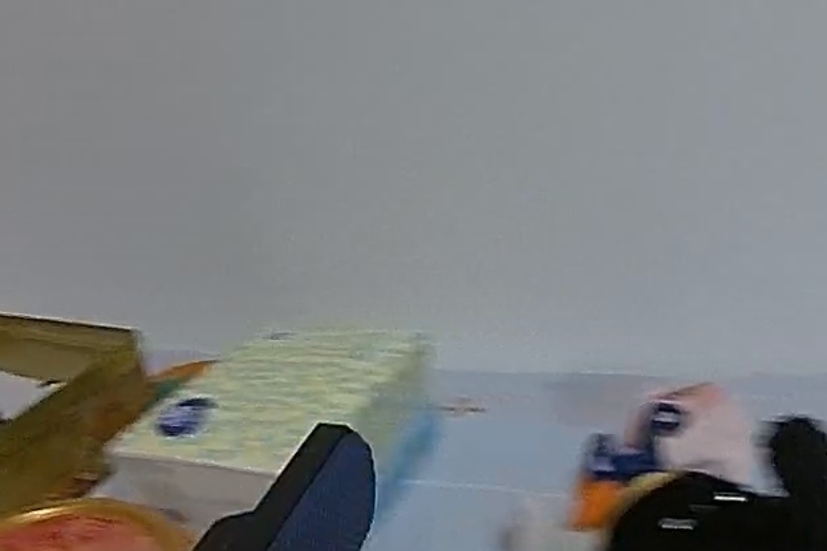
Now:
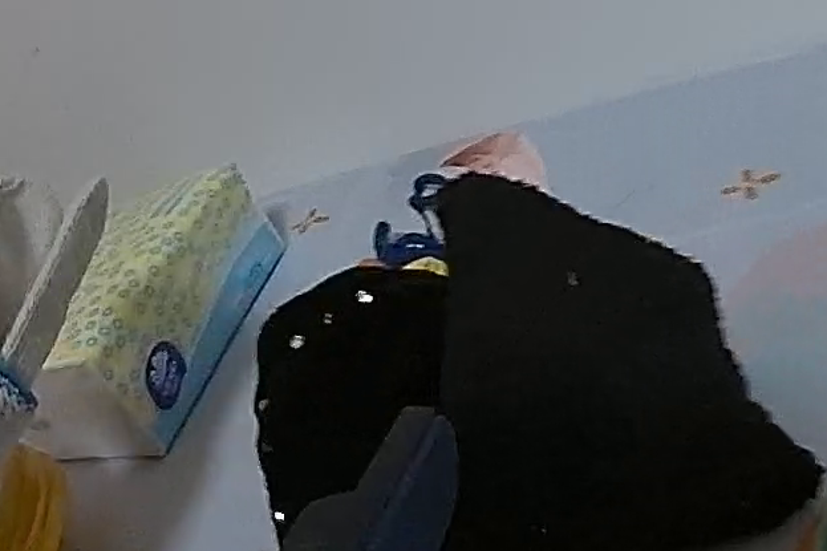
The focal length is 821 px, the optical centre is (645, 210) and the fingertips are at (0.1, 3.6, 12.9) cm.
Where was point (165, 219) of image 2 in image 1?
[363, 365]
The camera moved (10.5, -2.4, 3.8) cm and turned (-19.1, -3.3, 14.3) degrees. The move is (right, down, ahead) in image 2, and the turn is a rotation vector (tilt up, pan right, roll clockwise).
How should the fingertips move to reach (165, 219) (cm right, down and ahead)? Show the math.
Match in image 1: (363, 365)
Lens distortion: too large to triangulate
Estimated depth ≈ 29.5 cm
Right of the camera ≈ -19.7 cm
Down from the camera ≈ 0.4 cm
Offset = (right, down, depth) − fingertips = (-19.7, 0.4, 29.5) − (0.1, 3.6, 12.9) = (-19.8, -3.2, 16.6) cm
Between the fingers? no
